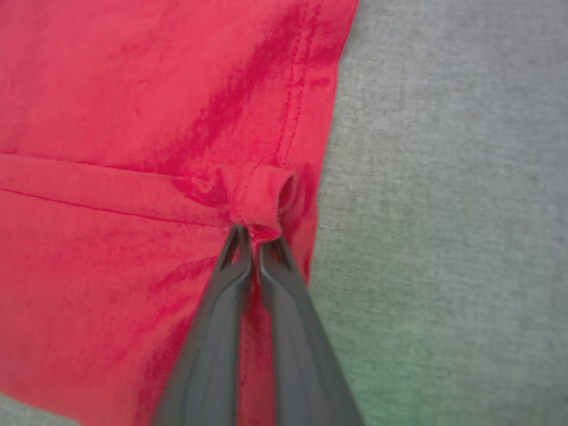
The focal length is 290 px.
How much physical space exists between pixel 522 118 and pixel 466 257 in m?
0.057

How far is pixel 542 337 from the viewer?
9.6 cm

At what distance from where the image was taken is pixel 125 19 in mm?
123

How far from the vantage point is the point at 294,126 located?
0.110 metres

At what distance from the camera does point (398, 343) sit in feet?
0.315

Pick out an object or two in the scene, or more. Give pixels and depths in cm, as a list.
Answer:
- worktop (495, 206): 10.4 cm
- hem (312, 89): 11.3 cm
- jersey (81, 76): 11.8 cm

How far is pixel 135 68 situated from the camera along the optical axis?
0.389 ft

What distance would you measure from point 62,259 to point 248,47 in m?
0.110

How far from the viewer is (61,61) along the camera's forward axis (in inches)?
4.75

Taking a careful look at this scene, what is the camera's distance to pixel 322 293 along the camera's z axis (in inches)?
3.88

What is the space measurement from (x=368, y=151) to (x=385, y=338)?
0.209 feet

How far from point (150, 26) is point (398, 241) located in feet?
0.452

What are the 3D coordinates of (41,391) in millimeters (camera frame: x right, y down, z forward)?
(-89, 66, 94)

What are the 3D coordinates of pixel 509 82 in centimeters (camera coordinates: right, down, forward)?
(8.4, -4.9, 11.4)

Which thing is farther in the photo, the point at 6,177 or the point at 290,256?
the point at 6,177

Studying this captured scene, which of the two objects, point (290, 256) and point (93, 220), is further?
point (93, 220)

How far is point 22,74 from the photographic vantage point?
12.0cm
